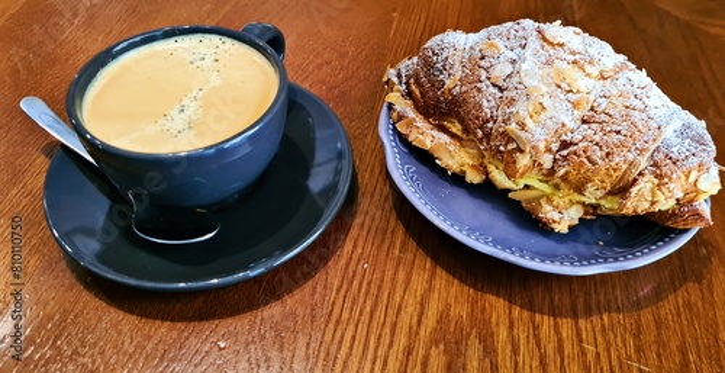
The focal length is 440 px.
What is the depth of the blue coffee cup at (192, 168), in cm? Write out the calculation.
Endpoints: (66, 112), (286, 112)
Physical span ≈ 9.3 cm
Span in pixels = 286 − 66 = 220 px
Distance = focal length × physical span ÷ span in pixels = 440 × 9.3 ÷ 220 = 18.6 cm
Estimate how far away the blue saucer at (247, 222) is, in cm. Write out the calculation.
Endpoints: (50, 232), (351, 148)
Physical span ≈ 14.2 cm
Span in pixels = √((351 − 50)² + (232 − 148)²) = 313 px
Distance = focal length × physical span ÷ span in pixels = 440 × 14.2 ÷ 313 = 20.0 cm
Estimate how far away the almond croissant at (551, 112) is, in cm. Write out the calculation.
Endpoints: (418, 52), (711, 221)
Physical span ≈ 15.4 cm
Span in pixels = √((711 − 418)² + (221 − 52)²) = 338 px
Distance = focal length × physical span ÷ span in pixels = 440 × 15.4 ÷ 338 = 20.0 cm
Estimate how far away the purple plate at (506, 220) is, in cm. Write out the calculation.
Endpoints: (378, 118), (689, 241)
Physical span ≈ 15.6 cm
Span in pixels = √((689 − 378)² + (241 − 118)²) = 334 px
Distance = focal length × physical span ÷ span in pixels = 440 × 15.6 ÷ 334 = 20.6 cm
